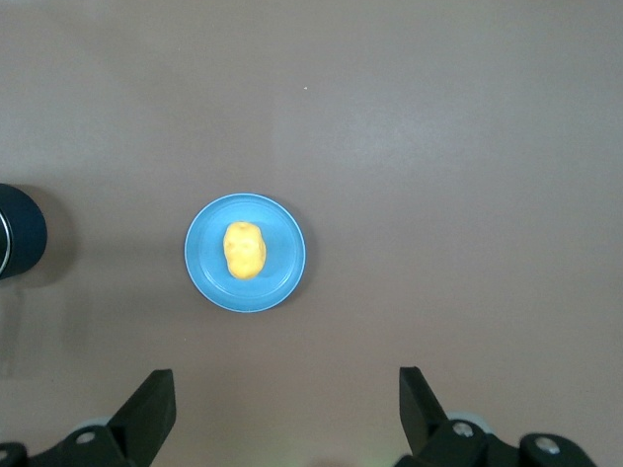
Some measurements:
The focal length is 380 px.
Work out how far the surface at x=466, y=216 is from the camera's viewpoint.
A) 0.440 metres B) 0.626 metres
B
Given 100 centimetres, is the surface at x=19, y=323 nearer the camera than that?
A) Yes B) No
A
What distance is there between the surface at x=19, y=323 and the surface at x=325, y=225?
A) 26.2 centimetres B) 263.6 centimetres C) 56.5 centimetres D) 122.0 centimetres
C
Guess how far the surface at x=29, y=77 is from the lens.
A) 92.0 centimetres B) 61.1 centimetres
B
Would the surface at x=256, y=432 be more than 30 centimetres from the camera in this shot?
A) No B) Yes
B
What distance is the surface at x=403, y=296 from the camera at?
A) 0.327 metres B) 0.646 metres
B
